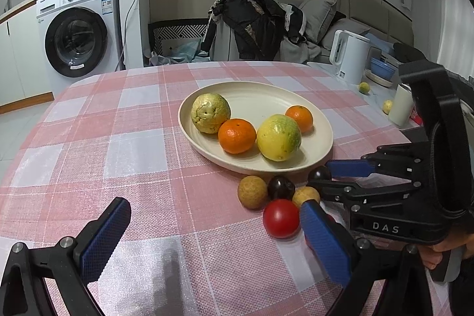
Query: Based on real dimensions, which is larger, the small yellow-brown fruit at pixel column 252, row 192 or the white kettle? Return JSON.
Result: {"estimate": "white kettle"}
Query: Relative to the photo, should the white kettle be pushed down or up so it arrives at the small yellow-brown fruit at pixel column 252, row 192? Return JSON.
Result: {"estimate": "down"}
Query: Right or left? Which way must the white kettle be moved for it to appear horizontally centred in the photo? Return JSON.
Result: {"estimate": "left"}
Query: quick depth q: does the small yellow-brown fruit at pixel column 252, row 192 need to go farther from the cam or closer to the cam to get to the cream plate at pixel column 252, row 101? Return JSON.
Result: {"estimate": "farther"}
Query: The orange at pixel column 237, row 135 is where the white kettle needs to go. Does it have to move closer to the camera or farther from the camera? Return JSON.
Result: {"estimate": "closer"}
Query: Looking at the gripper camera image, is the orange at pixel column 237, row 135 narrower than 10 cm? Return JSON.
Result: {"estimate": true}
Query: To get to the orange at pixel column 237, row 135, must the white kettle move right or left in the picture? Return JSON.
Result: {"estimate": "left"}
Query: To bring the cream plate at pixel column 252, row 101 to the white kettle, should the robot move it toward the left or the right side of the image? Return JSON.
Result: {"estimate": "right"}
